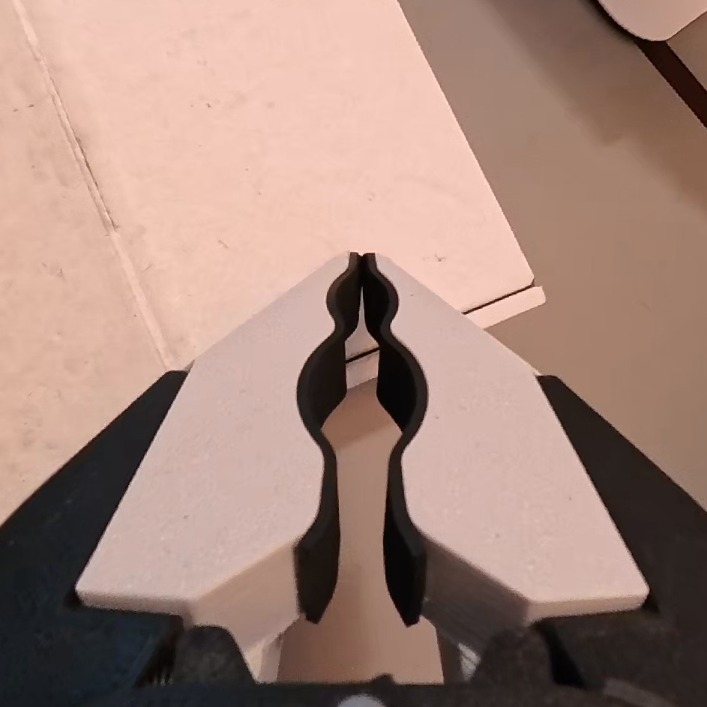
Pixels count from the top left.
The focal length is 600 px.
What is the distance between the camera and pixel <648, 205> (cm)? Leave out the unit.
=> 27.3
Who's farther from the camera here, pixel <503, 123> or pixel <268, 621>?
=> pixel <503, 123>
Depth reading at pixel <423, 46> (cm)? Leave out the unit.
=> 24.7
Can you estimate how far pixel <503, 123> is from pixel <268, 621> (cm)? Leave out the unit.
=> 23.4
Let me check the distance from pixel <230, 375> to pixel <36, 186>. (Unit: cm) Leave out the unit.
=> 7.9
depth of pixel <36, 186>
(Unit: cm) Leave out the unit.
=> 13.7
Need depth of pixel <230, 375> from the camera. (Unit: cm) Leave out the unit.
=> 9.5
How far off is pixel <67, 485> from whoever took this picture (cm)? Leave out the unit.
=> 7.8
